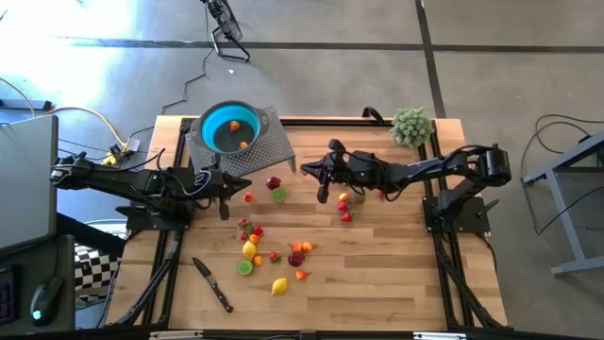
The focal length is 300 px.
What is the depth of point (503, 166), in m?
0.669
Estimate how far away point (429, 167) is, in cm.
73.3
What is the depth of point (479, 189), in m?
0.772
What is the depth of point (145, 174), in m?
0.762
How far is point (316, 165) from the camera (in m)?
0.873
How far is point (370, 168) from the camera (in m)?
0.744
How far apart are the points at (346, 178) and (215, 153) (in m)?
0.366
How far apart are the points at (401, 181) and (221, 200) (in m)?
0.479
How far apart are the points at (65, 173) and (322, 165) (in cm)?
68.0
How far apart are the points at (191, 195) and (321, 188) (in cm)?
34.2
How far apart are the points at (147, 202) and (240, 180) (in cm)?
29.7
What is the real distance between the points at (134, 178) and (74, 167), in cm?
14.6
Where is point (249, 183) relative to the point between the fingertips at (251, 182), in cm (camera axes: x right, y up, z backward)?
-0.4, -0.2, 1.0
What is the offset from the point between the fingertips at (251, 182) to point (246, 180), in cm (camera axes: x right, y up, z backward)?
-1.2, 0.6, 1.0
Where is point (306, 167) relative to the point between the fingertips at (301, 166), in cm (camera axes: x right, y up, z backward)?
1.4, -0.3, 1.4
